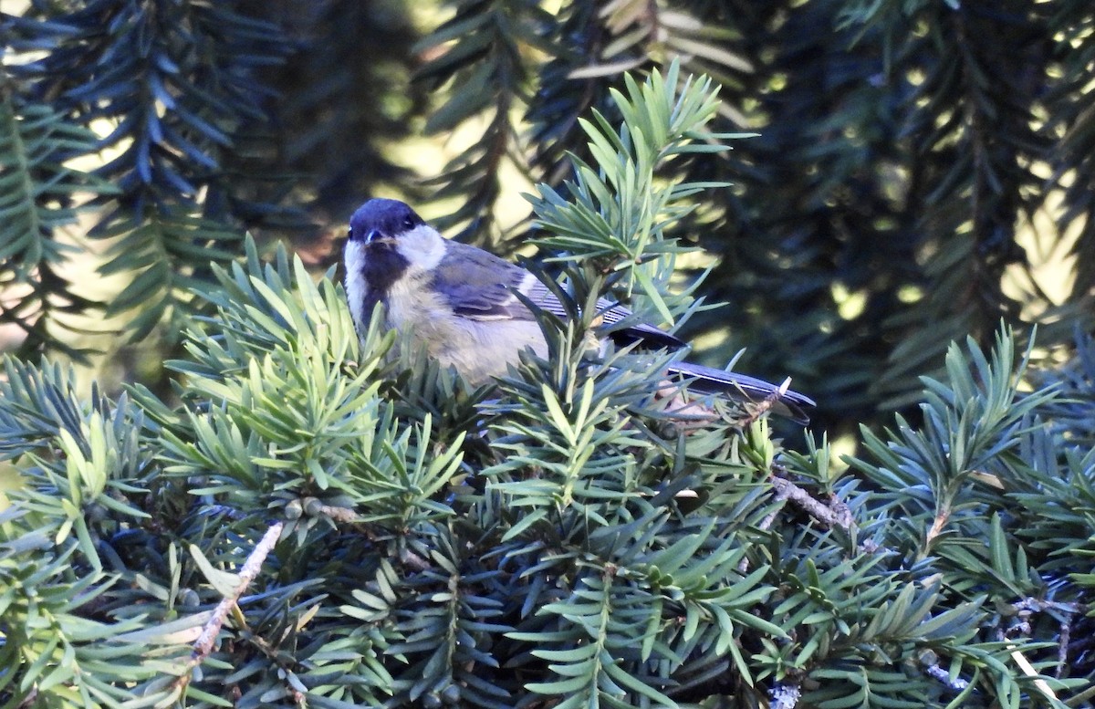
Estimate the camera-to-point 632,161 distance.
25 centimetres
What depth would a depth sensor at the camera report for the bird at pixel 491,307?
43 centimetres
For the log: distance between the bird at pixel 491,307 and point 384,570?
19 centimetres
